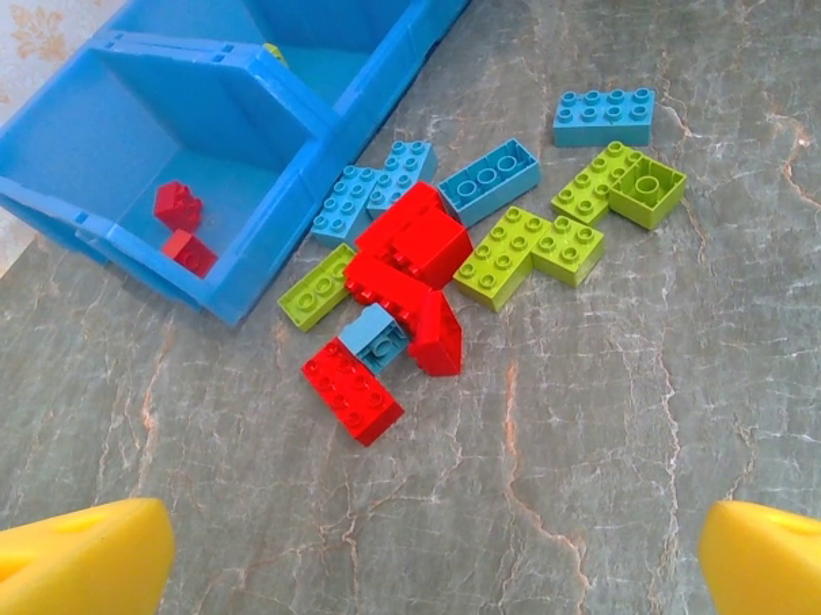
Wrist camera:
Along the gripper's pointing direction, would the small red lego at pixel (354, 394) lie beyond a 49 cm advance?
A. No B. Yes
A.
Do we move right or left to line up with the light blue brick at pixel (595, 118)?
A. left B. right
B.
how far is the light blue brick at pixel (595, 118) in front of gripper along the direction its pointing
A. 131.7 cm B. 267.9 cm C. 31.9 cm D. 64.8 cm
C.
How far should you strafe to line up with the small red lego at pixel (354, 394)?
A. right: 4.7 cm B. left: 4.7 cm
B.
Which vertical adjustment, up or down in the camera picture, aims the jaws straight at the light blue brick at pixel (595, 118)?
A. down B. up
B.
